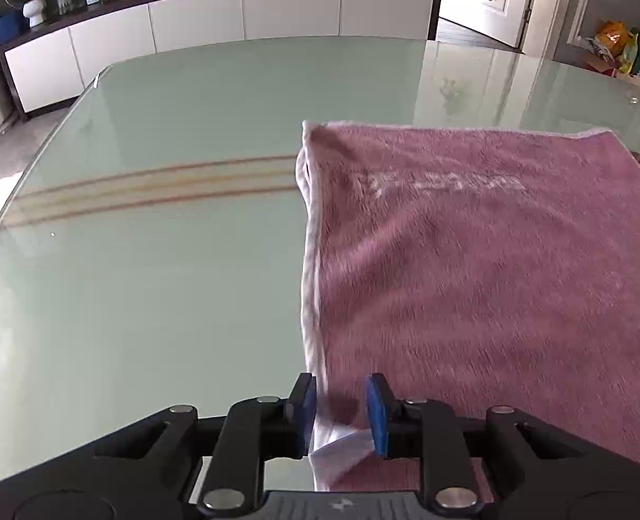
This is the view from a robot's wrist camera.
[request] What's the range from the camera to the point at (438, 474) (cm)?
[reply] 6.5 centimetres
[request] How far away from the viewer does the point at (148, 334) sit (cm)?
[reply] 23.4 centimetres
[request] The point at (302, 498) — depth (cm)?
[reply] 6.1 centimetres
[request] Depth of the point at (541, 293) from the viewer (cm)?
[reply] 23.2 centimetres
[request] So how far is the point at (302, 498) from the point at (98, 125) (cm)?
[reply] 49.5 centimetres
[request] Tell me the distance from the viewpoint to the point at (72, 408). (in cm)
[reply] 19.8 centimetres
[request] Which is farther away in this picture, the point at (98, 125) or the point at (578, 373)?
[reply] the point at (98, 125)
